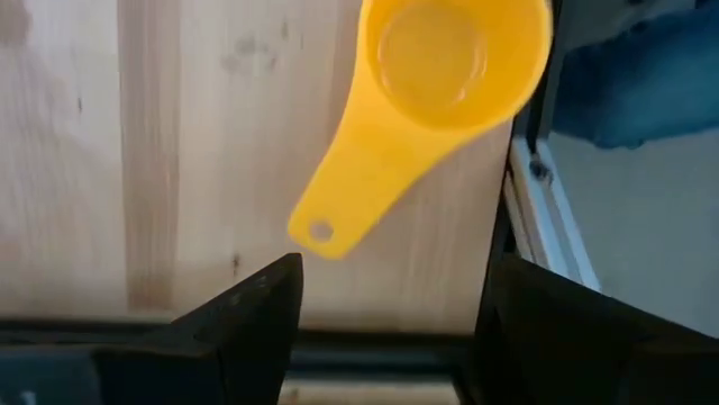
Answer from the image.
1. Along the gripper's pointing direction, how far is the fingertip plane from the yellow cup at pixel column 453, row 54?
about 0.076 metres
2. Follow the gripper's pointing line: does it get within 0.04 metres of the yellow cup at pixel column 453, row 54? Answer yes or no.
no
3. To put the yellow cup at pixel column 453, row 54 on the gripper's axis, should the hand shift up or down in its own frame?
up
